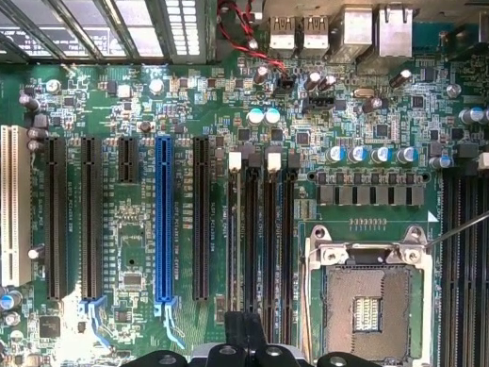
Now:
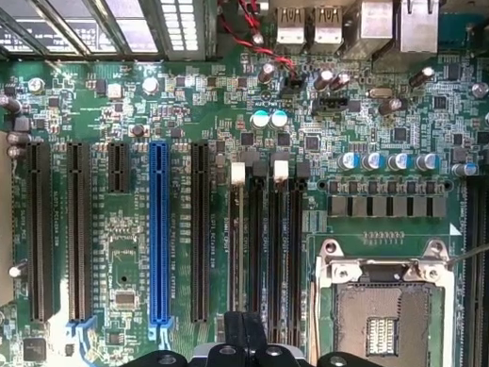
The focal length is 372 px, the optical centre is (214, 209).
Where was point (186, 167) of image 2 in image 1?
[188, 160]
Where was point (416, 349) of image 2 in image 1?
[399, 326]
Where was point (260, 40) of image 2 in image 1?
[255, 45]
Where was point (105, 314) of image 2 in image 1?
[115, 294]
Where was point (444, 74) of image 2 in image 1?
[421, 76]
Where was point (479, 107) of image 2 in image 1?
[453, 106]
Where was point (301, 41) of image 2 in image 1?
[292, 46]
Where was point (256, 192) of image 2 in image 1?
[252, 182]
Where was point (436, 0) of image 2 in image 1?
[410, 11]
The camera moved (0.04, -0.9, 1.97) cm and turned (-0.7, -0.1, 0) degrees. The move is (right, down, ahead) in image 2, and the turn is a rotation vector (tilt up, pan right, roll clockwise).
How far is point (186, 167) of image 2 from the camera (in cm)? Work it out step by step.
In image 1: (188, 160)
Lens distortion: small
With the camera's turn undone = (188, 160) rotated by (0.7, 0.1, 0) degrees = (189, 155)
Shift in y = 155 - 167 = -12 px
Pixels from centre = 155 - 209 = -54 px
Depth = (focal length × move down - pixels from centre × move ahead) / shift = (372 × (-0.9) - (-54) × 1.97) / (-12) = (-334.8 - (-106.38)) / (-12) = -228.42 / (-12) = 19.0 cm
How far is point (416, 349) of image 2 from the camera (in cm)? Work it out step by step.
In image 1: (399, 326)
Lens distortion: small
With the camera's turn undone = (399, 326) rotated by (0.7, 0.1, 0) degrees = (399, 321)
Shift in y = 321 - 349 = -28 px
Pixels from centre = 321 - 209 = 112 px
Depth = (focal length × move down - pixels from centre × move ahead) / shift = (372 × (-0.9) - 112 × 1.97) / (-28) = (-334.8 - 220.64) / (-28) = -555.44 / (-28) = 19.8 cm
